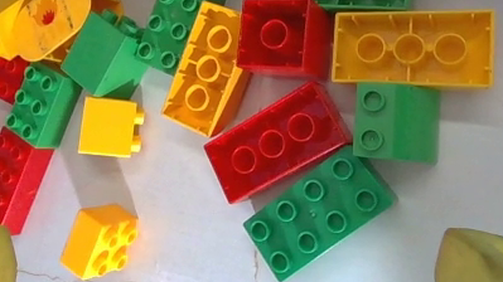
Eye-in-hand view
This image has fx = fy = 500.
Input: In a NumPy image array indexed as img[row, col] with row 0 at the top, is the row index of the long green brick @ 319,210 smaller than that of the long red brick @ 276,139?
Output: No
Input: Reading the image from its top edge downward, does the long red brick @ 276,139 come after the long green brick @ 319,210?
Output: No
